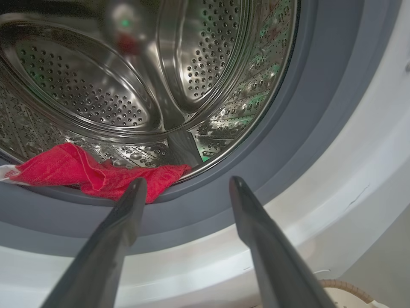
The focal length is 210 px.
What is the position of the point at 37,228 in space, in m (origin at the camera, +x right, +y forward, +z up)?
(-0.155, 0.174, -0.069)

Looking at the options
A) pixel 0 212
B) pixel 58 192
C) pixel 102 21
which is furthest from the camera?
pixel 102 21

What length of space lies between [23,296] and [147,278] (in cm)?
13.9

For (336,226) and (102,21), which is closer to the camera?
(336,226)

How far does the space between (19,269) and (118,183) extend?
0.14m

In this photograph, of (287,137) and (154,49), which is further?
(154,49)

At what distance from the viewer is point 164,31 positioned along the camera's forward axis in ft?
1.40

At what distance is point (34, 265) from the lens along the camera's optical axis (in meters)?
0.19

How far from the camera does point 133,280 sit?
245 millimetres

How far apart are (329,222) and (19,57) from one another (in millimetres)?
605

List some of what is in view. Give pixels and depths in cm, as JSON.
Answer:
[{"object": "grey gasket", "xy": [298, 128], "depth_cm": 19.2}, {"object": "red garment", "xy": [85, 173], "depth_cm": 21.0}]

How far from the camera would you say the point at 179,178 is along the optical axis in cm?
26.4

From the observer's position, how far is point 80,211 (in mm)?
210

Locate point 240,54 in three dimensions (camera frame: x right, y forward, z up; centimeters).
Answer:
(7.3, 44.4, 20.5)

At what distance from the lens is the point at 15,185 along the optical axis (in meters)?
0.18

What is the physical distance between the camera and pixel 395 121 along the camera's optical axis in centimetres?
20.1

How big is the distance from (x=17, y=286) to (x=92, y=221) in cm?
11.3

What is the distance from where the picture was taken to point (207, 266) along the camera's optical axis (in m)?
0.27
